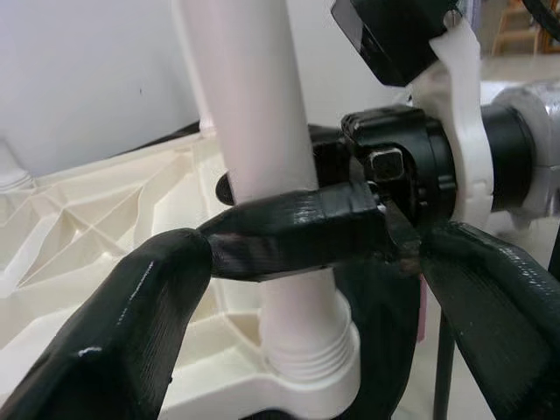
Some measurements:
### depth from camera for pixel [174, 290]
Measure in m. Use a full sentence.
The distance from the camera to pixel [174, 290] comes out to 0.074 m.

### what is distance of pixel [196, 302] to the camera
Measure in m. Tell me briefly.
The z-distance from the camera to pixel [196, 302] is 0.094 m.

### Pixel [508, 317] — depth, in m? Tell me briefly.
Pixel [508, 317] has a depth from the camera of 0.066 m.

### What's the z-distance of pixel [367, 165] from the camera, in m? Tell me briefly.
Looking through the camera, pixel [367, 165] is about 0.125 m away.

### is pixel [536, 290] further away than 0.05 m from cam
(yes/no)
yes

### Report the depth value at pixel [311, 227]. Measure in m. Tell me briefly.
The picture puts pixel [311, 227] at a depth of 0.099 m.

